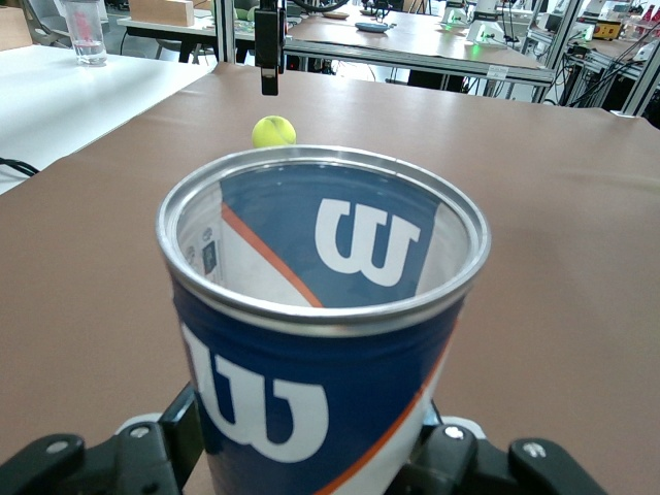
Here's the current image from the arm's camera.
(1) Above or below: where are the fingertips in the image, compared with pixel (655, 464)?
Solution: above
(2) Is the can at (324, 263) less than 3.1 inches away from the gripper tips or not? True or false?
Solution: true
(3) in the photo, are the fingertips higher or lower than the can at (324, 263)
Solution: lower
